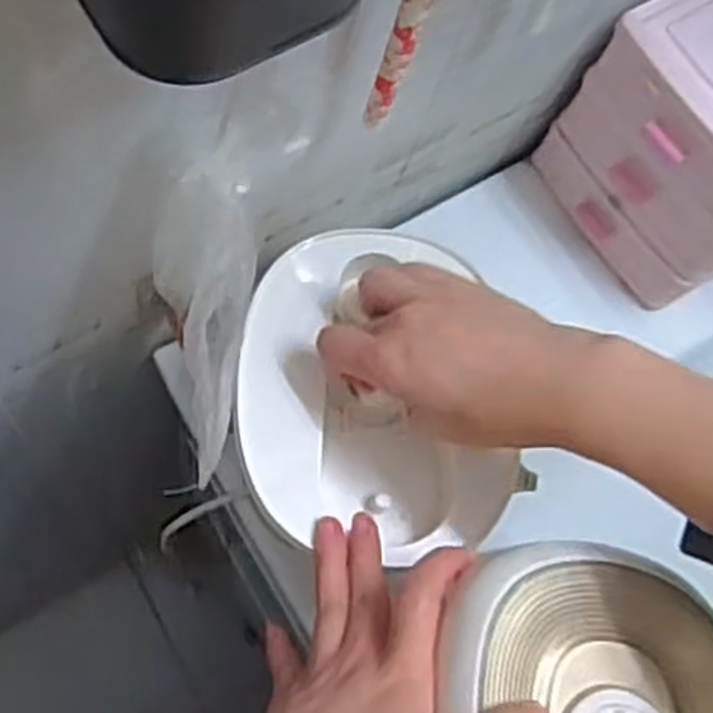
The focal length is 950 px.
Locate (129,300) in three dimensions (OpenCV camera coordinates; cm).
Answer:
(-12.4, -3.1, 50.7)

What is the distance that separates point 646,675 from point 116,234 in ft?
0.94

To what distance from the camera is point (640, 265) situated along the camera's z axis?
623 mm

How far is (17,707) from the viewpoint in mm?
1278

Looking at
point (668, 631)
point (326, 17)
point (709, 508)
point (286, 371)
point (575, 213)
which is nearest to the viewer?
point (326, 17)

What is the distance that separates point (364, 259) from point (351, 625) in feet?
0.64

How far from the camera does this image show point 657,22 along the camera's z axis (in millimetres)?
531

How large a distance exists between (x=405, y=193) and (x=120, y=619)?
0.93 metres

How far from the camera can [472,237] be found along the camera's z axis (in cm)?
67.5

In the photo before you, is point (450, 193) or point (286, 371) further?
point (450, 193)

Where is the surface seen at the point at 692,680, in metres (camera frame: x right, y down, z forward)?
(0.130, 0.126, 0.415)

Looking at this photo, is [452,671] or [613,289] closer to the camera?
[452,671]

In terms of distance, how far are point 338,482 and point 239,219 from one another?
0.19 metres

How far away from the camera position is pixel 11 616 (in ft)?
4.20

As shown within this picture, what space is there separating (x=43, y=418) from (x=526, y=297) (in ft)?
1.09

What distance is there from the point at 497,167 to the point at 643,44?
148 millimetres

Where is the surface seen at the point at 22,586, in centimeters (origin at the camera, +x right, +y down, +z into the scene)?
(-45.8, 31.3, 128.4)

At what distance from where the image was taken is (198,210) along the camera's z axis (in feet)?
1.20

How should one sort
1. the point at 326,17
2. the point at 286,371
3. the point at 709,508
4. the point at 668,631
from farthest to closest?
the point at 286,371
the point at 668,631
the point at 709,508
the point at 326,17

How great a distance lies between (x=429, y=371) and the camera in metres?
0.43

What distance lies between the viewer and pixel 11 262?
0.39 m

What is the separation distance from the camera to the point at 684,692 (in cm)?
41.4

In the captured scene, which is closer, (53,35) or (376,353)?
(53,35)
